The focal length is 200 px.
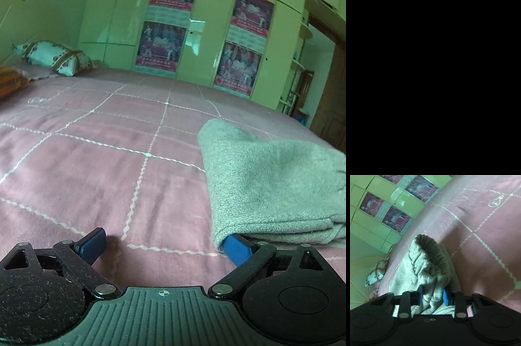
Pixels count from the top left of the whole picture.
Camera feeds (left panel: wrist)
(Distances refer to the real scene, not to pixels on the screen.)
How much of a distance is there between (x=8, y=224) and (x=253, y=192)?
0.204m

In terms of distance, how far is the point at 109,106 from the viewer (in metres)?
0.395

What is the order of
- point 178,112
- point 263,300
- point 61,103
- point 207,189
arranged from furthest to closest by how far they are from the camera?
point 178,112 > point 61,103 > point 207,189 > point 263,300

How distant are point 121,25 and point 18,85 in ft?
4.630

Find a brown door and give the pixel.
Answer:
(342, 101)

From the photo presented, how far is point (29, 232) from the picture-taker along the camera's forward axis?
0.366ft

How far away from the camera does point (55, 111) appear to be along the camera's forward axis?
32.7 centimetres

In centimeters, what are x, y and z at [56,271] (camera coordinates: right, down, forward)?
(-5.7, 4.8, 7.8)

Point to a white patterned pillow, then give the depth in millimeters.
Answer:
(55, 57), 605 millimeters

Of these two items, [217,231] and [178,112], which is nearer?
[217,231]

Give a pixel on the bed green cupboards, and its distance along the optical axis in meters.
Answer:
(116,31), 1.370 meters

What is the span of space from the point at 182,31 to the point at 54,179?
1727 millimetres

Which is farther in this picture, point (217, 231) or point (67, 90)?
point (67, 90)

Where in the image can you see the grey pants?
(278, 186)

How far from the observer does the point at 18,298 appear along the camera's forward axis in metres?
0.040

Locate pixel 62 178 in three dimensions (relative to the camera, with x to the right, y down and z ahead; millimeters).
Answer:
(-106, 4, 174)

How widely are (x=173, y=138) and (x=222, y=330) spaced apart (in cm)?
29.2

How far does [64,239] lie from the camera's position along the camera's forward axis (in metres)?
0.118

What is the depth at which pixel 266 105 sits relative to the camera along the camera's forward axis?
172.6 cm

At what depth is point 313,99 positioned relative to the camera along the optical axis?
3771 mm

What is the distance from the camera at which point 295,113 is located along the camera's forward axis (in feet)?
14.502
